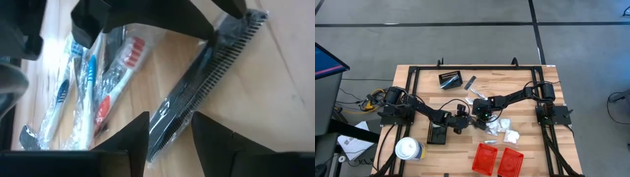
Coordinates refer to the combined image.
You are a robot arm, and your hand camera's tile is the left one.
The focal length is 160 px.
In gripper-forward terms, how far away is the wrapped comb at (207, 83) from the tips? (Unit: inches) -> Roughly 0.5 inches ahead of the tips.
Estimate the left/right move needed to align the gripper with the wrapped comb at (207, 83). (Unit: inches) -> My estimate is 1.0 inches right.
